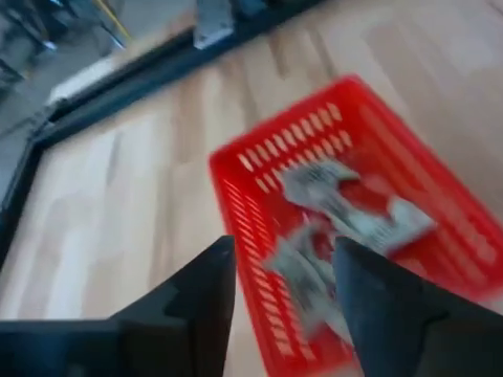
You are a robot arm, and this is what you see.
The gripper is lined up with the red basket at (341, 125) once it moves 5 cm right and 2 cm up.
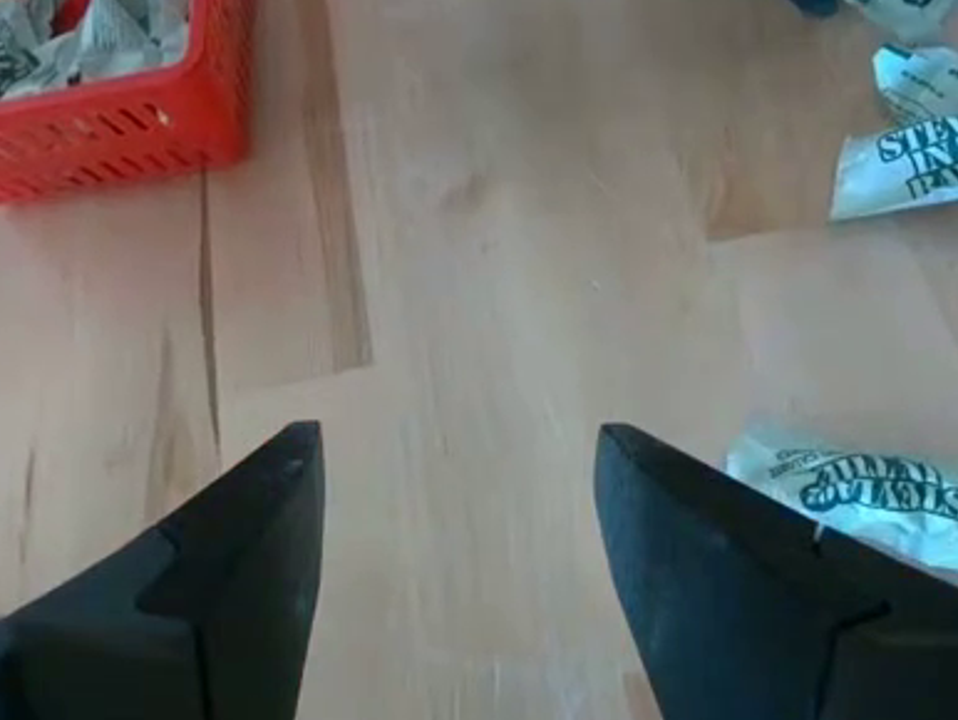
The gripper is lined up with the green-and-white packet at (924, 507) once it moves 9 cm right and 3 cm down.
